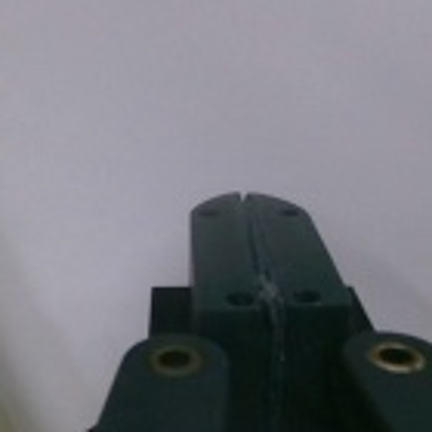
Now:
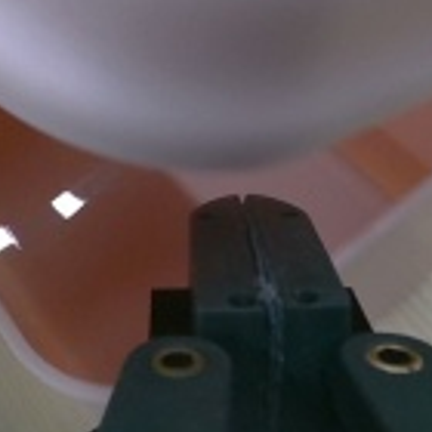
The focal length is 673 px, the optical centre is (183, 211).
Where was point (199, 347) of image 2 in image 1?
on the gripper
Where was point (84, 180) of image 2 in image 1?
hidden
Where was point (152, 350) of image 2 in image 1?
on the gripper
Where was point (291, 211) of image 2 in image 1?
on the gripper
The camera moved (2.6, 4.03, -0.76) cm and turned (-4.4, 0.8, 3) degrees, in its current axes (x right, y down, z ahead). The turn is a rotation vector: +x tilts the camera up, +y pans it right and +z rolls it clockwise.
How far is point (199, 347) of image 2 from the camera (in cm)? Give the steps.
In image 1: it moves with the camera, so can't triangulate
Depth by eye ≈ 7.4 cm
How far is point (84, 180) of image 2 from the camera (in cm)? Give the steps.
In image 1: hidden, so can't triangulate
Depth by eye ≈ 28.6 cm
